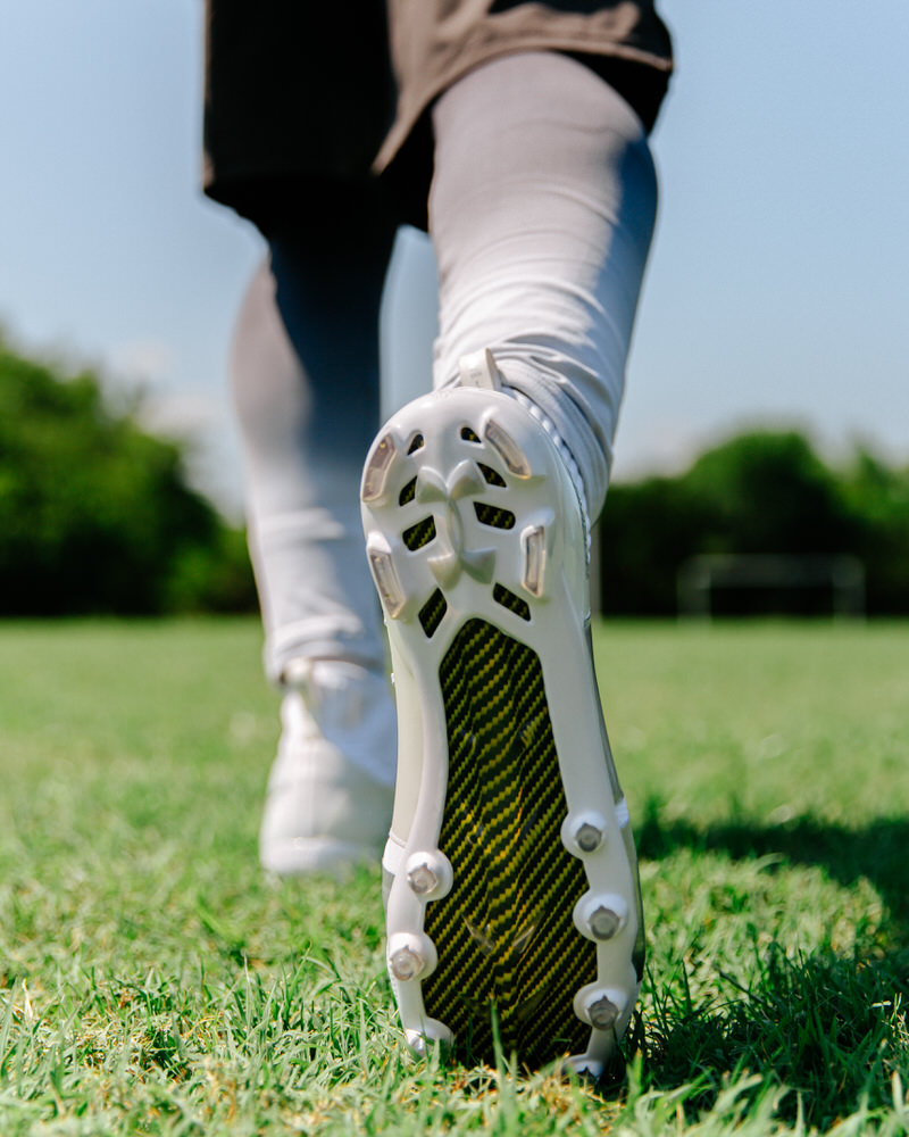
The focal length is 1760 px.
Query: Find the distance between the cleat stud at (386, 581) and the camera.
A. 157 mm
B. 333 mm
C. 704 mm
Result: C
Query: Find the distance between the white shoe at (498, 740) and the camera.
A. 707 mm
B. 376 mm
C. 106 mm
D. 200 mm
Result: A
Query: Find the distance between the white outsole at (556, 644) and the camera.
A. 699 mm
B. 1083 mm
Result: A
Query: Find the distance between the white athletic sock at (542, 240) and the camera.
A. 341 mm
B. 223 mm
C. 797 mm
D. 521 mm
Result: C
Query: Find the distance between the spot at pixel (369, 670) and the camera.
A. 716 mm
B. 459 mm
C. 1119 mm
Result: C
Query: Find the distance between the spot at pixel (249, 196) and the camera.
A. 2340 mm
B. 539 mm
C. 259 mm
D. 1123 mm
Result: D
